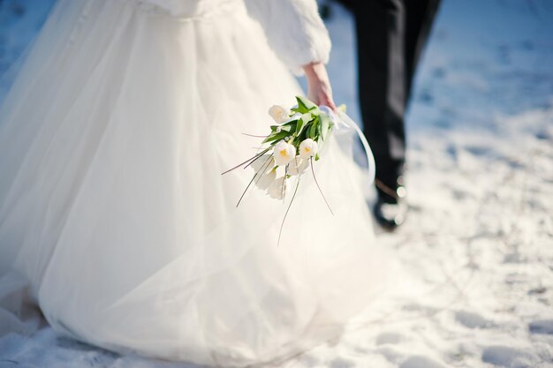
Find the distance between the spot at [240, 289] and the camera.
approximately 1.88 m

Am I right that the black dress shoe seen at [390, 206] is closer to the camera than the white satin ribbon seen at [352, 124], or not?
no

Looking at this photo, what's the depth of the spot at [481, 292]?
approximately 2.22 m

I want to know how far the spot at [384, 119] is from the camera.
approximately 2.55 m

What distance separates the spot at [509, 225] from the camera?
approximately 2.53 m

